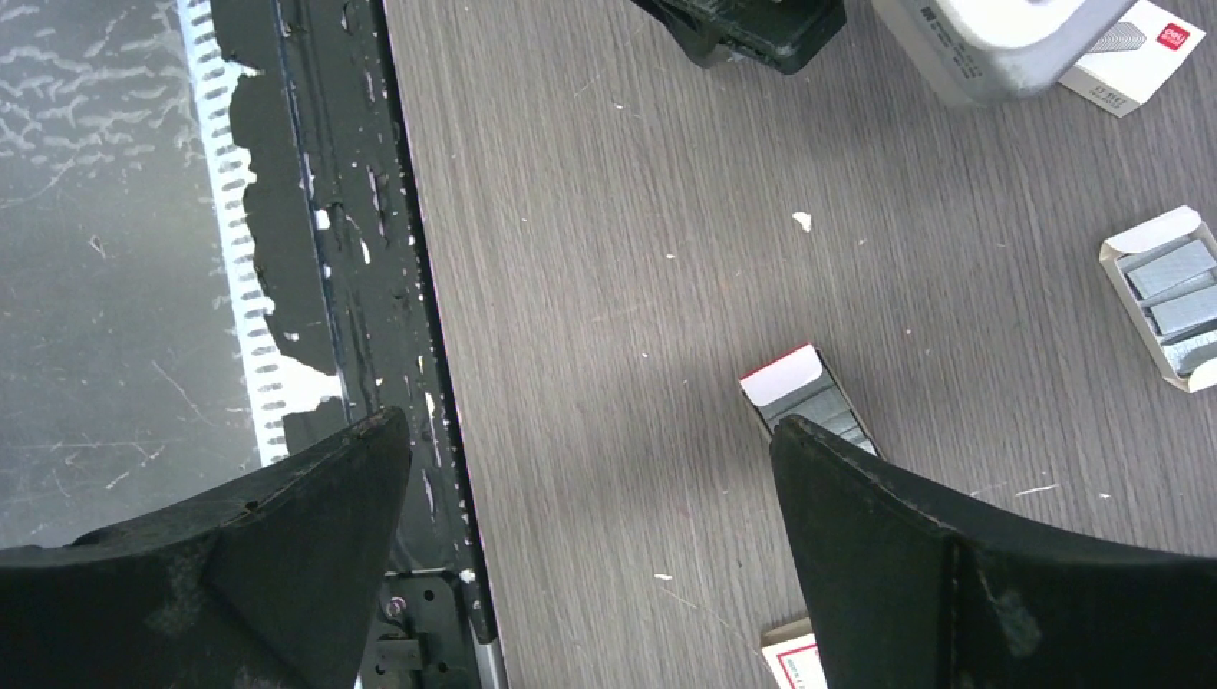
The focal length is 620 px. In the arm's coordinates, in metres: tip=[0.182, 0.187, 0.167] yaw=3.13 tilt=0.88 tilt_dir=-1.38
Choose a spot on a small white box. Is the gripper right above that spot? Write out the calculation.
Small white box: at (1134, 58)
Going straight down, the gripper lands at: (668, 383)
Gap right in the image ≈ 0.180 m
Gap up in the image ≈ 0.127 m
Image right, in the arm's axes = (cos(yaw), sin(yaw)) = (cos(3.13), sin(3.13)) = (-1.000, 0.012)
Image up, in the arm's axes = (-sin(yaw), cos(yaw)) = (-0.012, -1.000)
Move = gap right × image right + gap up × image up = 0.180 × (-1.000, 0.012) + 0.127 × (-0.012, -1.000) = (-0.182, -0.125) m
Goal = tip + move = (0.182, 0.187) + (-0.182, -0.125) = (0.000, 0.062) m
Length of the move = √((-0.182)² + (-0.125)²) = 0.221 m
Lined up (within 0.02 m)? 0.221 ≥ 0.02, so no
